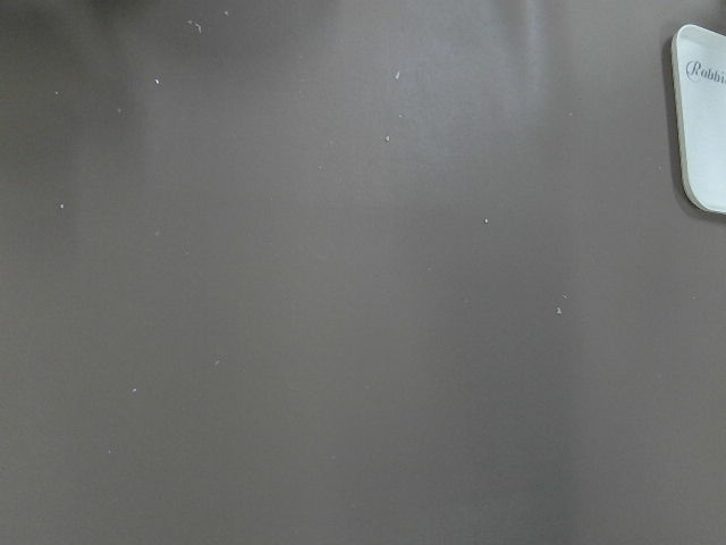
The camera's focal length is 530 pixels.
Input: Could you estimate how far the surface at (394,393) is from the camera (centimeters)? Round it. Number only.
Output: 41
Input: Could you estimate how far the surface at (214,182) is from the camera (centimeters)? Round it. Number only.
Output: 38
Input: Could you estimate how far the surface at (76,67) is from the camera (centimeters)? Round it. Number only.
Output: 36
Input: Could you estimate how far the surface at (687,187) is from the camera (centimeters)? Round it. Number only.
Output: 57
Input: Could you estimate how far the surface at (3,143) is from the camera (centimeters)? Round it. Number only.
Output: 34
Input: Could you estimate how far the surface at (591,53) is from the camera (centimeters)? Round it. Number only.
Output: 55
